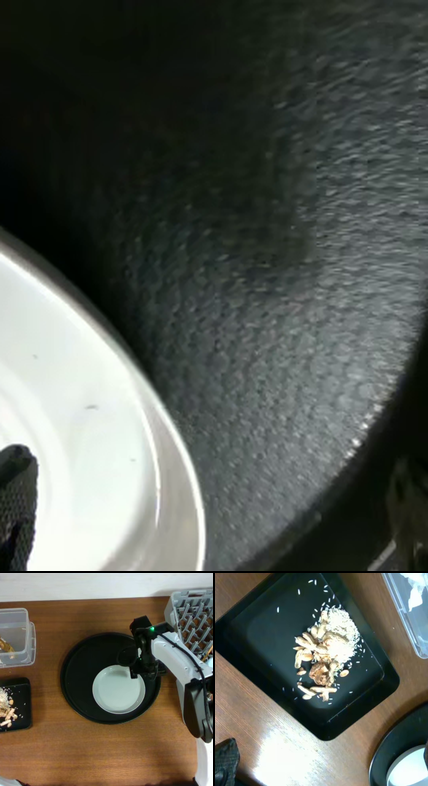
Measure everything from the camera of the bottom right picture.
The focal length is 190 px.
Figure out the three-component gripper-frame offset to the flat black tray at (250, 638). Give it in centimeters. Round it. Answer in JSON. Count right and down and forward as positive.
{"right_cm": -12, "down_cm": 0, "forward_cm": 21}
